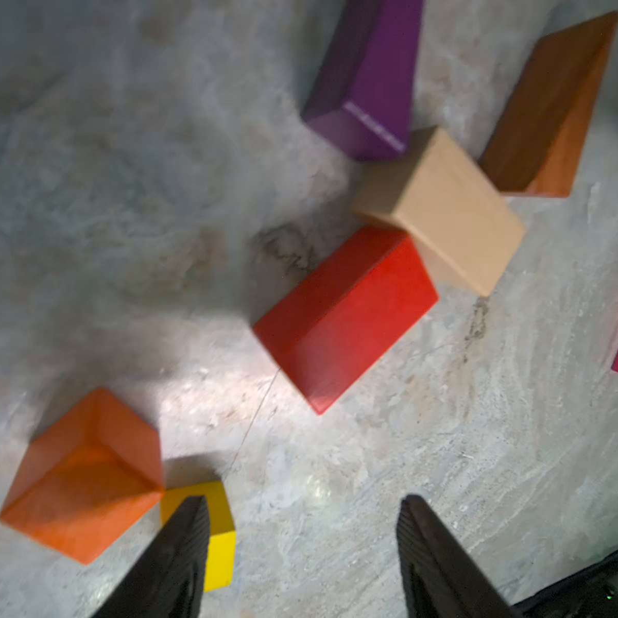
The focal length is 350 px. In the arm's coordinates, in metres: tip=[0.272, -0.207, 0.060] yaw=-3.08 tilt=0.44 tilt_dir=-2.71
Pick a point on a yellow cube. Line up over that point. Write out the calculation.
Yellow cube: pixel (222, 567)
Where the gripper would land: (249, 409)
Gap right in the picture ≈ -0.019 m
Gap up in the picture ≈ -0.044 m
Picture right, in the arm's axes = (cos(yaw), sin(yaw)) = (cos(-3.08), sin(-3.08)) = (-0.998, -0.062)
Picture up, in the arm's axes = (-sin(yaw), cos(yaw)) = (0.062, -0.998)
Move = gap right · picture right + gap up · picture up = -0.019 · (-0.998, -0.062) + (-0.044) · (0.062, -0.998) = (0.016, 0.045) m
Goal = tip + move = (0.272, -0.207) + (0.016, 0.045) = (0.288, -0.162) m
Distance to move = √(0.016² + 0.045²) = 0.048 m
Already lined up (within 0.02 m)? 0.048 ≥ 0.02, so no
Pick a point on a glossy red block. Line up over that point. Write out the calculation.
Glossy red block: pixel (325, 333)
Where the gripper would land: (249, 409)
Gap right in the picture ≈ 0.019 m
Gap up in the picture ≈ 0.038 m
Picture right, in the arm's axes = (cos(yaw), sin(yaw)) = (cos(-3.08), sin(-3.08)) = (-0.998, -0.062)
Picture up, in the arm's axes = (-sin(yaw), cos(yaw)) = (0.062, -0.998)
Move = gap right · picture right + gap up · picture up = 0.019 · (-0.998, -0.062) + 0.038 · (0.062, -0.998) = (-0.017, -0.039) m
Goal = tip + move = (0.272, -0.207) + (-0.017, -0.039) = (0.255, -0.246) m
Distance to move = √((-0.017)² + (-0.039)²) = 0.043 m
Already lined up (within 0.02 m)? 0.043 ≥ 0.02, so no
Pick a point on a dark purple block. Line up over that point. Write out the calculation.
Dark purple block: pixel (360, 101)
Where the gripper would land: (249, 409)
Gap right in the picture ≈ 0.027 m
Gap up in the picture ≈ 0.100 m
Picture right, in the arm's axes = (cos(yaw), sin(yaw)) = (cos(-3.08), sin(-3.08)) = (-0.998, -0.062)
Picture up, in the arm's axes = (-sin(yaw), cos(yaw)) = (0.062, -0.998)
Move = gap right · picture right + gap up · picture up = 0.027 · (-0.998, -0.062) + 0.100 · (0.062, -0.998) = (-0.021, -0.101) m
Goal = tip + move = (0.272, -0.207) + (-0.021, -0.101) = (0.251, -0.308) m
Distance to move = √((-0.021)² + (-0.101)²) = 0.103 m
Already lined up (within 0.02 m)? 0.103 ≥ 0.02, so no
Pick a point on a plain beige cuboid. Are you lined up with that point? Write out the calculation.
Plain beige cuboid: pixel (428, 194)
Where the gripper would land: (249, 409)
Gap right in the picture ≈ 0.055 m
Gap up in the picture ≈ 0.078 m
Picture right, in the arm's axes = (cos(yaw), sin(yaw)) = (cos(-3.08), sin(-3.08)) = (-0.998, -0.062)
Picture up, in the arm's axes = (-sin(yaw), cos(yaw)) = (0.062, -0.998)
Move = gap right · picture right + gap up · picture up = 0.055 · (-0.998, -0.062) + 0.078 · (0.062, -0.998) = (-0.050, -0.081) m
Goal = tip + move = (0.272, -0.207) + (-0.050, -0.081) = (0.222, -0.288) m
Distance to move = √((-0.050)² + (-0.081)²) = 0.095 m
Lined up (within 0.02 m)? 0.095 ≥ 0.02, so no
